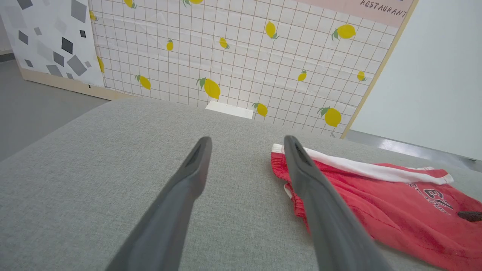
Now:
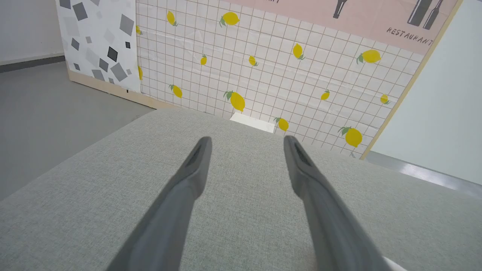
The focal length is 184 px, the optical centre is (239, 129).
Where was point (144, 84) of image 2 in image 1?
[107, 76]
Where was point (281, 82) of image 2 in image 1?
[256, 64]
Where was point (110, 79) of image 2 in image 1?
[68, 74]
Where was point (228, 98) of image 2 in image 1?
[201, 85]
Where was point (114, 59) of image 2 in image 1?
[70, 51]
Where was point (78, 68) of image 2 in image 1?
[31, 65]
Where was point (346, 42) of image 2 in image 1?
[320, 18]
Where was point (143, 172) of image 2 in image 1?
[81, 179]
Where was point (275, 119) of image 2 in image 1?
[253, 104]
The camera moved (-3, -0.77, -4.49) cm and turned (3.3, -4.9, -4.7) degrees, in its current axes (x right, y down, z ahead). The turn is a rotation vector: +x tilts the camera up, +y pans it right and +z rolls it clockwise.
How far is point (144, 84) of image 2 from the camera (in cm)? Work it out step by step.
In image 1: (107, 76)
Lens distortion: small
Without the rotation = (107, 76) rotated by (-3.3, 4.9, 4.7) degrees = (135, 81)
Parallax in x = 135 - 144 = -9 px, too small to triangulate
Depth by eye ≈ 103.1 cm
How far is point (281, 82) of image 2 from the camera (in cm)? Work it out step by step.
In image 1: (256, 64)
Lens distortion: small
Without the rotation = (256, 64) rotated by (-3.3, 4.9, 4.7) degrees = (276, 77)
Parallax in x = 276 - 281 = -5 px, too small to triangulate
Depth by eye ≈ 84.0 cm
